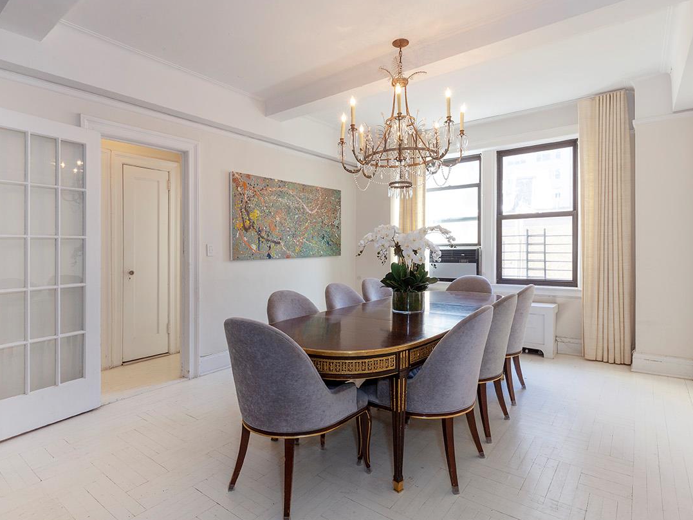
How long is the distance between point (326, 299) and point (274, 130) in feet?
6.74

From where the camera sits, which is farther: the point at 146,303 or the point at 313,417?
the point at 146,303

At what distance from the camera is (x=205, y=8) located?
2.48 metres

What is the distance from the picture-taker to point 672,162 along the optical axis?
3.48 metres

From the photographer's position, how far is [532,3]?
2.38m

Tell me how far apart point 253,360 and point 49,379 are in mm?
2016

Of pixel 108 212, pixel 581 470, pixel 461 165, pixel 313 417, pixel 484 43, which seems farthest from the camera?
pixel 461 165

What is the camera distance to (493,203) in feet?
16.1

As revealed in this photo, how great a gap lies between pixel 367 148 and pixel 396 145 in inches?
19.5

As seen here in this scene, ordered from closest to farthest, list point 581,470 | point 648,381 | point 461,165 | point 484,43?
point 581,470
point 484,43
point 648,381
point 461,165

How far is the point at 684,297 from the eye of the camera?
3496 millimetres

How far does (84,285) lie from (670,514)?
365 cm

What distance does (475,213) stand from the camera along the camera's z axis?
511 centimetres

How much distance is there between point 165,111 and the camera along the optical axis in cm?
338

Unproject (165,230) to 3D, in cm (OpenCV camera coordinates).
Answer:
(-210, -34, 460)

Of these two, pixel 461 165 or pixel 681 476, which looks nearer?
pixel 681 476

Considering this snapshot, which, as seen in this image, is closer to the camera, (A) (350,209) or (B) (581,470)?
(B) (581,470)

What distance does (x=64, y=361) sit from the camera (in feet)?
9.30

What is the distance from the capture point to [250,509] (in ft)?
6.00

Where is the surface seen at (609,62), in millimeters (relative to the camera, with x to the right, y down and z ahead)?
(2208, -1655, 3273)

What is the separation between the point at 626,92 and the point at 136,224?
5.21 metres

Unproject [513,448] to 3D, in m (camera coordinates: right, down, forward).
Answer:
(0.98, 1.11, 2.34)

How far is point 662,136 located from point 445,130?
2185 mm
